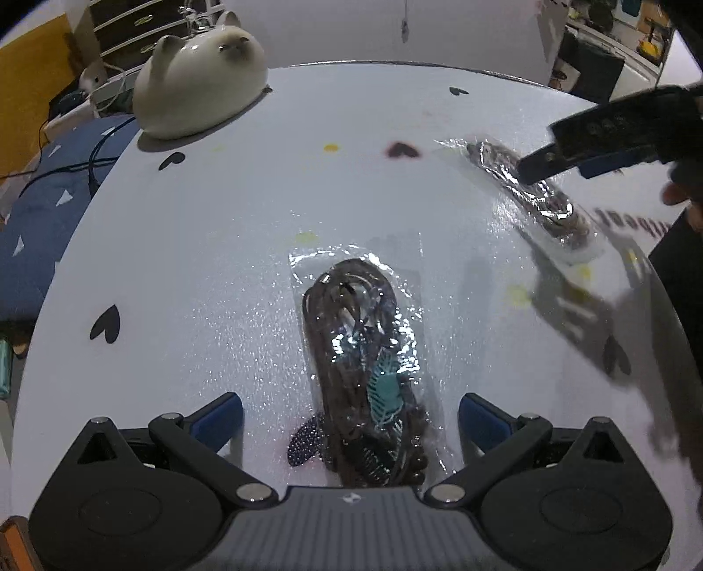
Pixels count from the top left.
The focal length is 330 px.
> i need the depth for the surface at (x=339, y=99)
About 12.2 in
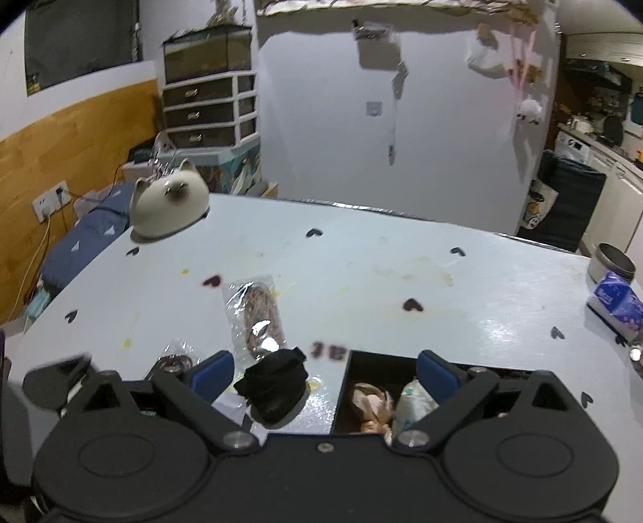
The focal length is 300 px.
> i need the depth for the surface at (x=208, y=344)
About 13.4 in
